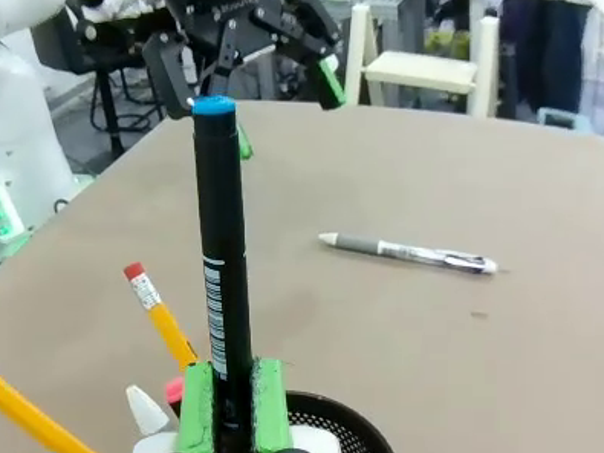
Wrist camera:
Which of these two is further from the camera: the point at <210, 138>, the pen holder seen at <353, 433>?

the pen holder seen at <353, 433>

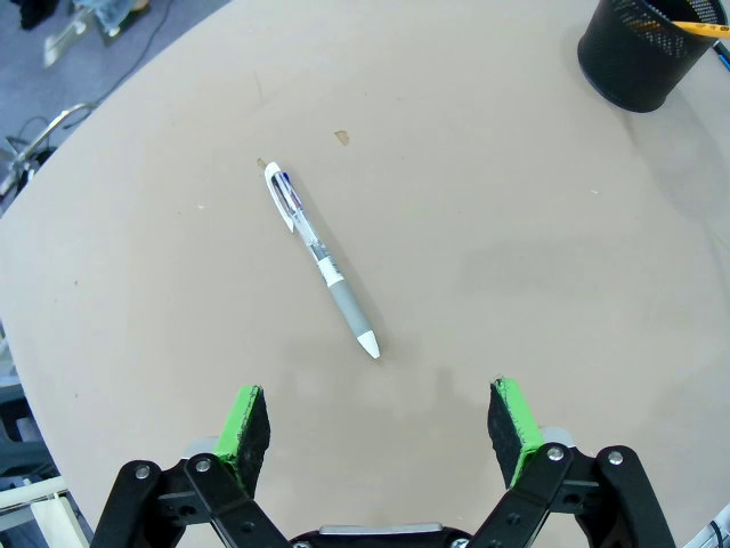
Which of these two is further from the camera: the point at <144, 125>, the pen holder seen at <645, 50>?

the point at <144, 125>

